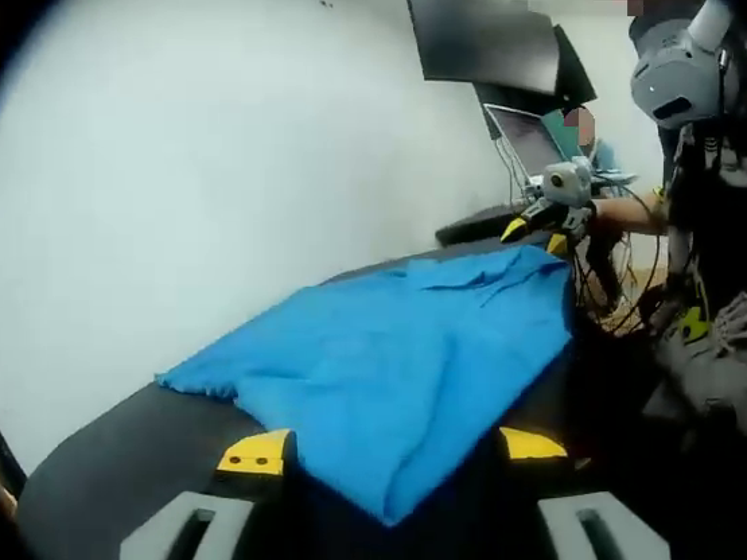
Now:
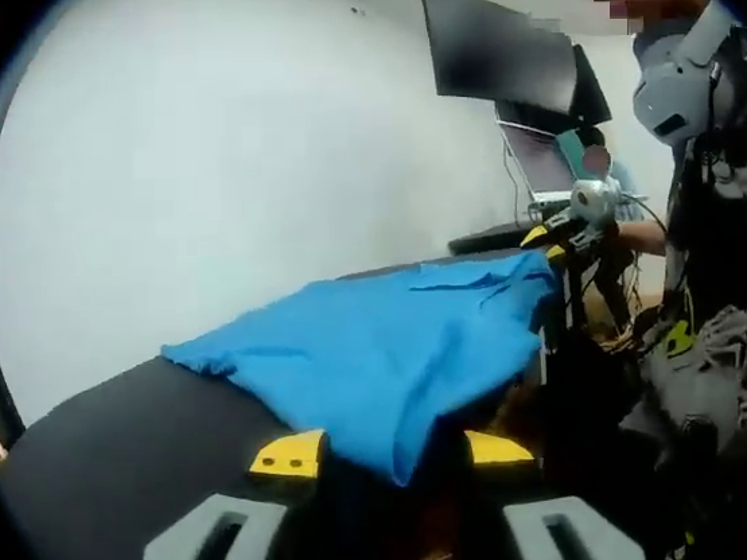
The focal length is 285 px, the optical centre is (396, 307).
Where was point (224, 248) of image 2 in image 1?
[209, 260]
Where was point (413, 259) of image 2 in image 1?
[401, 253]
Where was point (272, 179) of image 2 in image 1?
[253, 182]
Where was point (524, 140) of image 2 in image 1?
[512, 122]
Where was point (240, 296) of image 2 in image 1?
[231, 309]
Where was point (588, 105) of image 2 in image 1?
[573, 85]
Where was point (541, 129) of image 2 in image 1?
[526, 111]
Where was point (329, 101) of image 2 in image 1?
[304, 96]
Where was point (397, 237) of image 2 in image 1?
[386, 230]
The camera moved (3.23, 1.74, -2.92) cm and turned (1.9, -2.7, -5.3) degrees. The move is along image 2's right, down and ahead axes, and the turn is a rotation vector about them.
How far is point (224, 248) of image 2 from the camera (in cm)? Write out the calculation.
Match in image 1: (209, 260)
Lens distortion: too large to triangulate
Depth ≈ 65.4 cm
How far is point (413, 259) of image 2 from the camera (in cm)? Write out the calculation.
Match in image 1: (401, 253)
Lens distortion: small
Corrected for the turn = (401, 253) rotated by (-1.9, 2.7, 5.3) degrees = (419, 264)
Disparity in x = 419 - 413 = 6 px, too small to triangulate
Depth ≈ 126.4 cm
